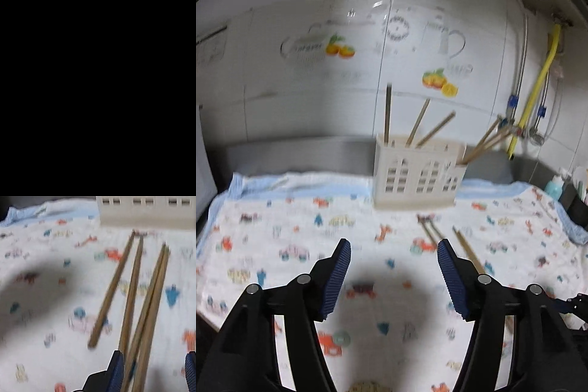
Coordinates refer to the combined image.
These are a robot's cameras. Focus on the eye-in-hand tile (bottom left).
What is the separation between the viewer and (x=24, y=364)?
0.657ft

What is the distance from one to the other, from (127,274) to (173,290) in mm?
66

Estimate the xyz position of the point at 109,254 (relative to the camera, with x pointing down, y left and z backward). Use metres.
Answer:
(-0.060, -0.017, -0.318)

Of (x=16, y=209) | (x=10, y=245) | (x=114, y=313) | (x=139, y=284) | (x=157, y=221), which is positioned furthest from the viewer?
(x=16, y=209)

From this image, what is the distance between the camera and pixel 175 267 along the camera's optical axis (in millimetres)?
258

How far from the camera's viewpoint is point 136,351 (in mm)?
181

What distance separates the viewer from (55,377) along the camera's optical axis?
0.181 m

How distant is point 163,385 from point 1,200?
72.5 centimetres

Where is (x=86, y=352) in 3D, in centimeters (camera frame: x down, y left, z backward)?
(5.4, 1.3, -19.5)

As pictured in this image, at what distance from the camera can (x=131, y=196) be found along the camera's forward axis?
13.24 inches

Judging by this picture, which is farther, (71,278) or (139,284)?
(71,278)

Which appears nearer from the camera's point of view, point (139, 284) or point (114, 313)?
point (114, 313)

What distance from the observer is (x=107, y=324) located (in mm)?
214

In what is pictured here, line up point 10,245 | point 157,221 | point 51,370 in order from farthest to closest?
point 10,245
point 157,221
point 51,370

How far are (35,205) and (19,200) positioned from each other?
2.73 inches

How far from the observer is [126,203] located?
348mm

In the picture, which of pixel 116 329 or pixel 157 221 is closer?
pixel 116 329

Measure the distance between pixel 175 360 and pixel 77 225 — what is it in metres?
0.354

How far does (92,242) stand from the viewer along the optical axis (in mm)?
357

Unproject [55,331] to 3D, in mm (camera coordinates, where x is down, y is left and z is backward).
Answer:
(40, 47, -224)

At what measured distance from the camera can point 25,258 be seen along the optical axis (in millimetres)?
372

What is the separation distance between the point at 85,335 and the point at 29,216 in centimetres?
48.5

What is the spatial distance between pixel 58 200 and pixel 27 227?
109 millimetres
